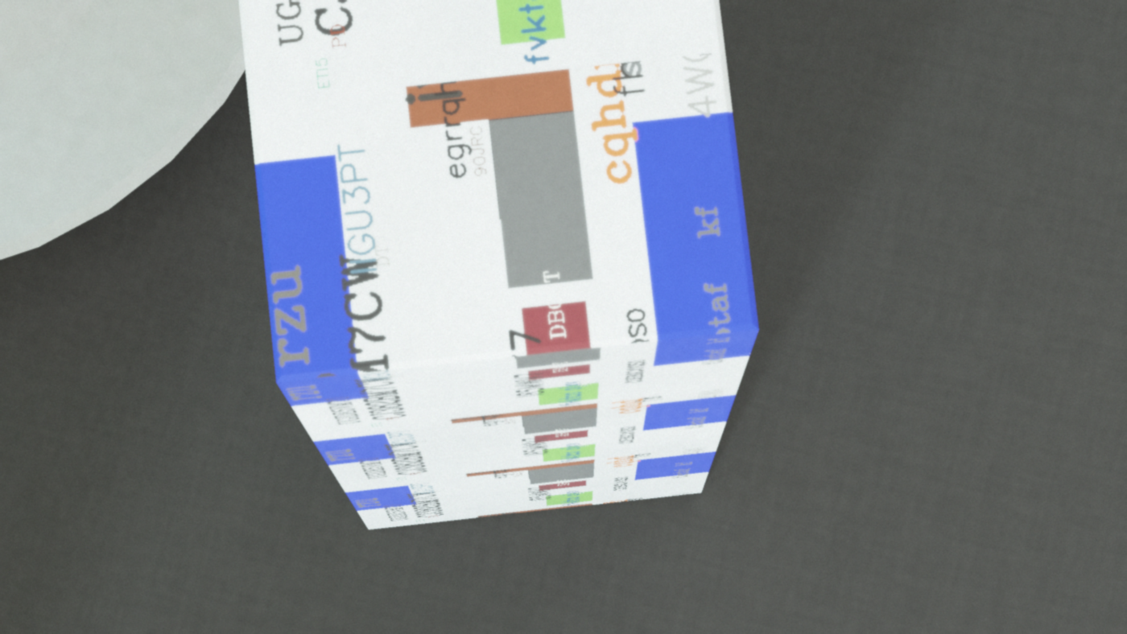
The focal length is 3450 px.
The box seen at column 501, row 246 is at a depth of 0.476 m.
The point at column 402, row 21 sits 0.481 m from the camera.
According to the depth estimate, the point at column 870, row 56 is 0.702 m from the camera.
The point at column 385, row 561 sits 0.687 m from the camera.
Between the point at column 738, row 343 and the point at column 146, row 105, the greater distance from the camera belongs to the point at column 146, row 105.
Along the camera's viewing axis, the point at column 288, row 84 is 0.479 m out.
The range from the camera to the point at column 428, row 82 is 0.479 m.
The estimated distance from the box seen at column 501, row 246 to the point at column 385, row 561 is 0.220 m.
